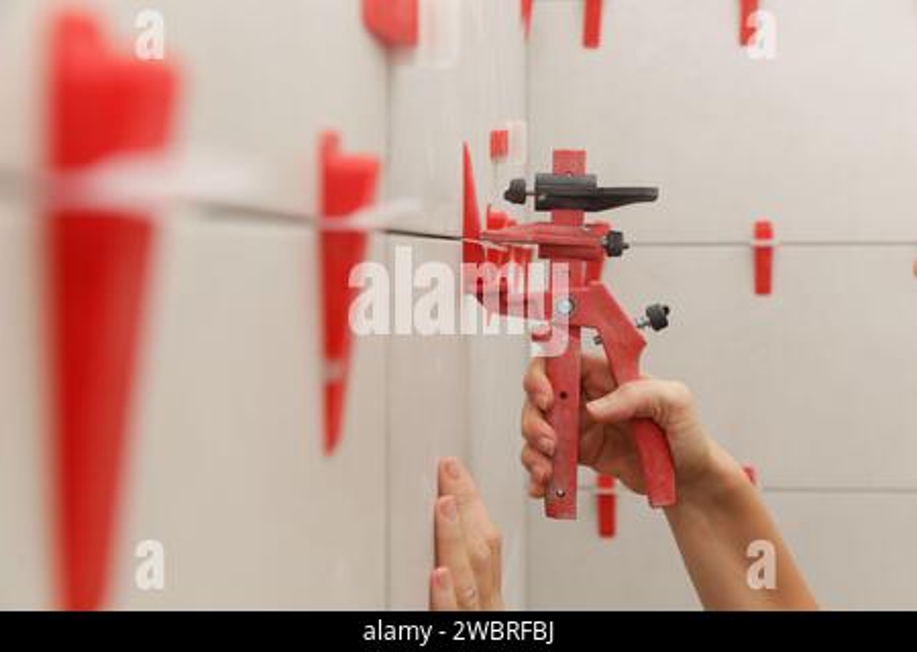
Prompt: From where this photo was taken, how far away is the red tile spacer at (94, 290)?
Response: 0.27 m

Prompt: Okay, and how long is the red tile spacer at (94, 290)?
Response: 0.09 m

